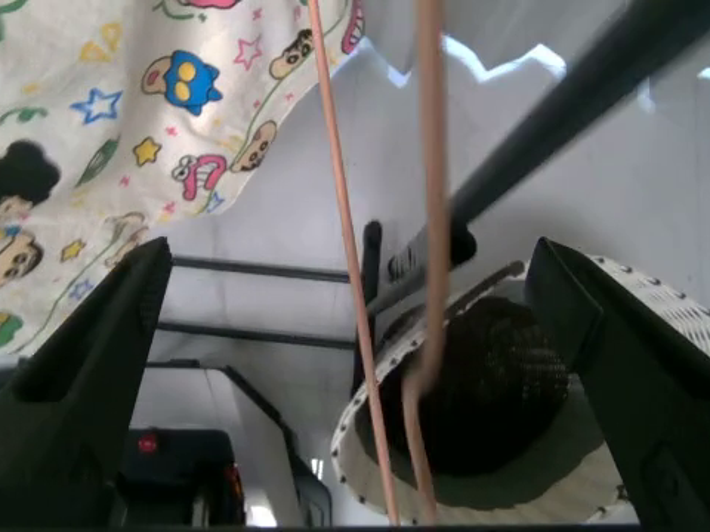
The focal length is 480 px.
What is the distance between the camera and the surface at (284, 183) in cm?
108.9 centimeters

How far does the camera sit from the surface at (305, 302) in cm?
106.1 centimeters

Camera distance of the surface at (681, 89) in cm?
118.0 centimeters

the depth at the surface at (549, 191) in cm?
115.1 centimeters

